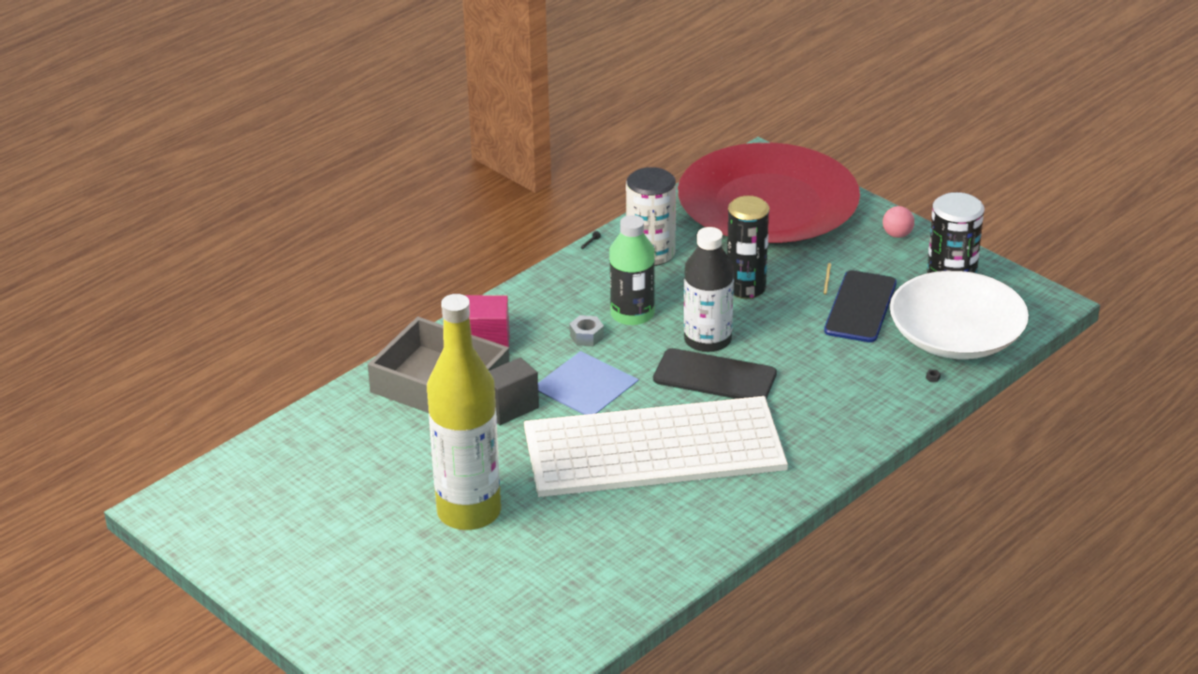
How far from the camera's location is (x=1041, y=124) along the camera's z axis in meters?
4.670

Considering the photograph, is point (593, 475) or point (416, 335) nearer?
point (593, 475)

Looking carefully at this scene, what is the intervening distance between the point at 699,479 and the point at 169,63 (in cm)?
264.7

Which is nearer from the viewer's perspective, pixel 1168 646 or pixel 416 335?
pixel 416 335

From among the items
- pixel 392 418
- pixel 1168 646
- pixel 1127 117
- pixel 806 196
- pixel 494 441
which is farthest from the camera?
pixel 1127 117

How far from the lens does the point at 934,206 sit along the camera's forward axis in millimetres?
2886

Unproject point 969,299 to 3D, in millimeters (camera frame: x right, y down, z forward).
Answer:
(486, -50, 2900)

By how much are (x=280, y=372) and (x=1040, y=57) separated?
1.909m

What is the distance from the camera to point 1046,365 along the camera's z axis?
4.011 metres

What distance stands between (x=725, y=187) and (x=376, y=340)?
3.773ft

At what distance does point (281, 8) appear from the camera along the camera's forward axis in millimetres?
5122

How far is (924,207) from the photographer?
14.525 ft

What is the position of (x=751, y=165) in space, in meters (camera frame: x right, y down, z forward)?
(0.218, -0.247, 3.175)

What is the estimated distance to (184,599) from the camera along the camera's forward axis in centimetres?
355.4

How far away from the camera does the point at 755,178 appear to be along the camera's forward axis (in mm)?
3157

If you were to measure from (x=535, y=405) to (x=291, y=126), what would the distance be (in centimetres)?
211.2

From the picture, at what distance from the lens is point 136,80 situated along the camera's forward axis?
486.8 cm
